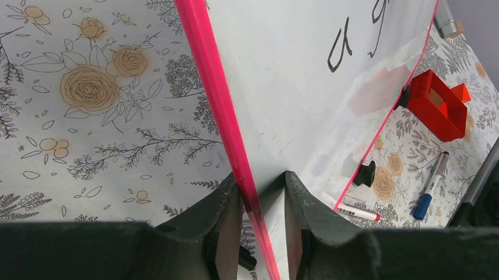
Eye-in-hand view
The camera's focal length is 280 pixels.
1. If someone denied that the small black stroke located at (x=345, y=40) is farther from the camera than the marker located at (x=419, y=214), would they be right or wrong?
right
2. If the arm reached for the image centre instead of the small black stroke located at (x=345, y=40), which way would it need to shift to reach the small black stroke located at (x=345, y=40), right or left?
right
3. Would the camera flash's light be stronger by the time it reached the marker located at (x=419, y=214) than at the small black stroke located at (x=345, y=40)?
no
